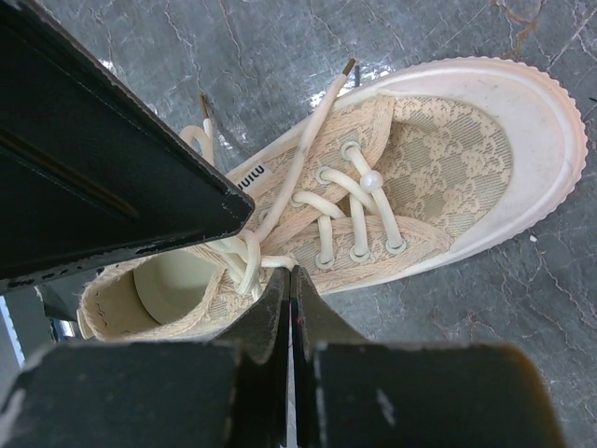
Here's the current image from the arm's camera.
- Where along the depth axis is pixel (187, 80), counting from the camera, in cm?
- 23.9cm or so.
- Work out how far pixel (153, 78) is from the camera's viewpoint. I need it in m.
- Around 0.248m.
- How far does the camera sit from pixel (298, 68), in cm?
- Maybe 21.4cm.
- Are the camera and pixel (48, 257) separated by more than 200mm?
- no
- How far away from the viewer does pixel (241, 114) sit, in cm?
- 23.0cm from the camera.
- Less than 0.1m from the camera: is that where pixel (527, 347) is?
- no
